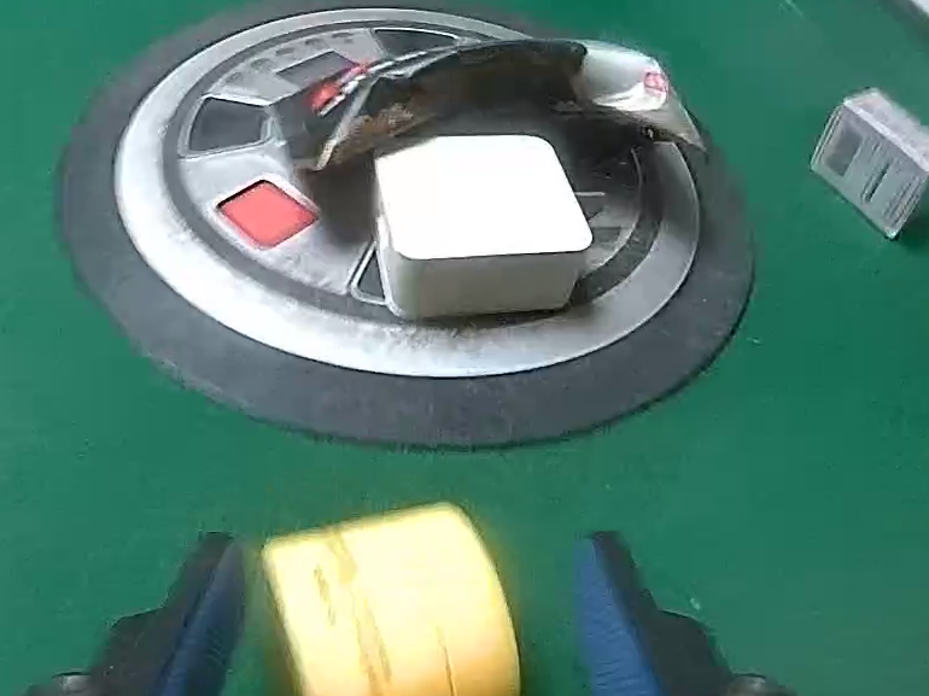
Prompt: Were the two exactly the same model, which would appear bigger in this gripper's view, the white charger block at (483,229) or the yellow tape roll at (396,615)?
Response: the yellow tape roll

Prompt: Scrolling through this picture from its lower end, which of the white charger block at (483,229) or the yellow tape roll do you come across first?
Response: the yellow tape roll

